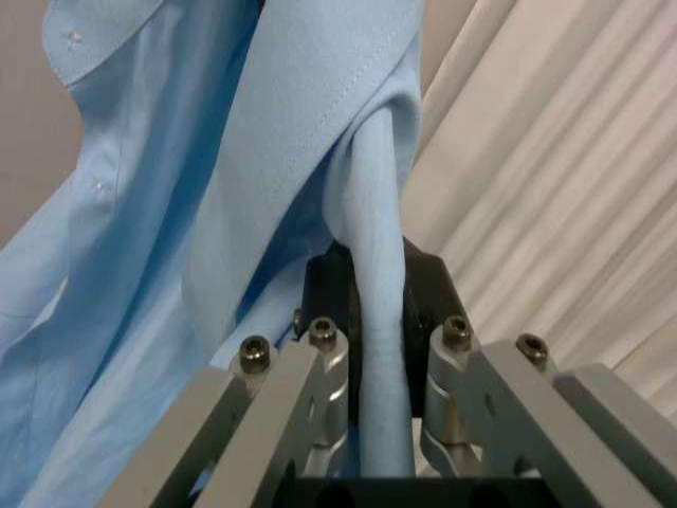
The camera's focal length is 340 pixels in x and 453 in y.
pixel <583, 74> depth value: 40 cm
range to pixel <581, 46>: 39 cm
camera depth of pixel <620, 149>: 41 cm
camera range to pixel <613, 206>: 42 cm
